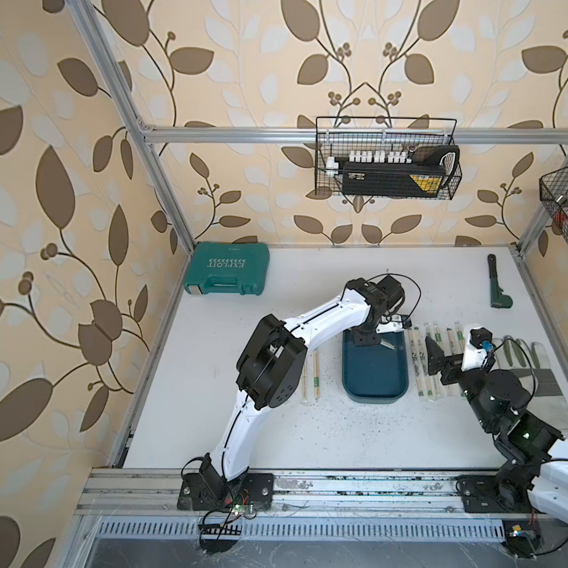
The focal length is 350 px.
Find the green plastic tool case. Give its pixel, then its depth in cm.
(240, 268), 111.0 cm
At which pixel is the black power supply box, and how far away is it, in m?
(360, 179), 0.850 m
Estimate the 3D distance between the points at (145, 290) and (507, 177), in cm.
111.7
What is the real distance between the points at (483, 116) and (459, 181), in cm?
20.9
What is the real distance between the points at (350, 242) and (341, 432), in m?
0.65
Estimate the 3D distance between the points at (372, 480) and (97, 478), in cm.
62.3
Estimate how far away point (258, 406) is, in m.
0.57
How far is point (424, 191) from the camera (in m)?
0.88
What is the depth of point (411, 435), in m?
0.84
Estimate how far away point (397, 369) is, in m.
0.93
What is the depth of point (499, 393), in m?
0.57
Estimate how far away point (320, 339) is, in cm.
59.7
